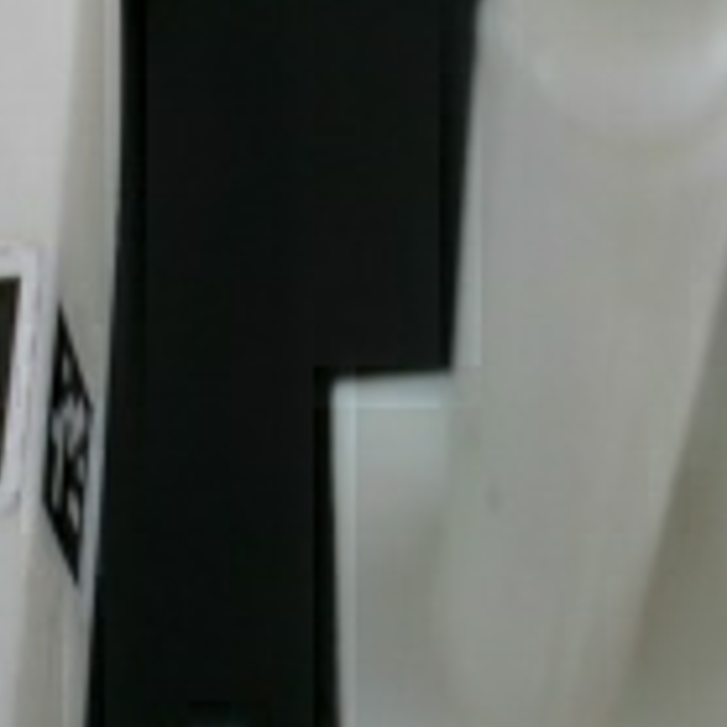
Prompt: Compute the depth of pixel x=112, y=604 in camera coordinates. (Unit: centimetres)
Response: 13.8 cm from the camera.

Prompt: Compute the depth of pixel x=60, y=441 in camera coordinates. (Unit: centimetres)
Response: 12.5 cm from the camera.

Prompt: Compute the depth of pixel x=49, y=384 in camera coordinates. (Unit: centimetres)
Response: 12.1 cm from the camera.

Prompt: Compute the depth of pixel x=33, y=107 in camera coordinates. (Unit: centimetres)
Response: 13.5 cm from the camera.

Prompt: Compute the depth of pixel x=138, y=625 in camera coordinates. (Unit: centimetres)
Response: 13.6 cm from the camera.

Prompt: Compute the depth of pixel x=258, y=33 in camera coordinates. (Unit: centimetres)
Response: 17.6 cm from the camera.

Prompt: I want to know how far pixel x=457, y=65 is from the camera. (Unit: centimetres)
Response: Its depth is about 17.4 cm.

Prompt: Length of the straight line joining pixel x=258, y=33 and pixel x=49, y=384 (centimetres)?
Response: It's about 7.3 cm.

